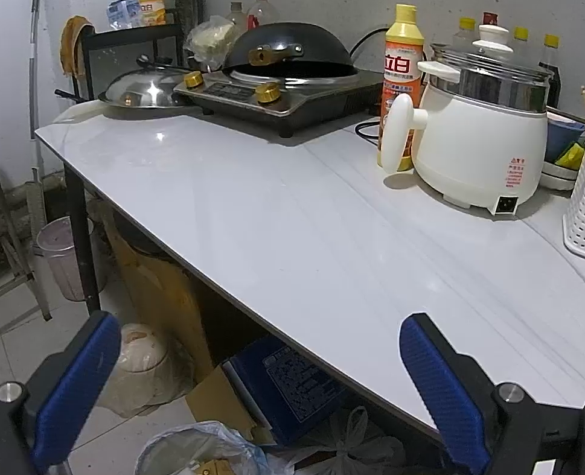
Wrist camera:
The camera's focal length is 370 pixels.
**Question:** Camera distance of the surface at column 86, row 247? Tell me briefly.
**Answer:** Its depth is about 80.6 centimeters.

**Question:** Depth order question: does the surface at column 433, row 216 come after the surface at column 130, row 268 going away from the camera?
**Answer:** Nope

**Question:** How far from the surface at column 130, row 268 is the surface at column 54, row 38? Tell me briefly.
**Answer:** Somewhere around 106.1 centimeters.

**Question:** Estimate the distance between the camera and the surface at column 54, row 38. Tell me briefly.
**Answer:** Depth: 112.2 centimeters.

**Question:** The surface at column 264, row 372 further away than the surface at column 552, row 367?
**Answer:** Yep

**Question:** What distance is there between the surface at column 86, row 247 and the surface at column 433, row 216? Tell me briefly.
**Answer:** The distance is about 77.6 centimeters.

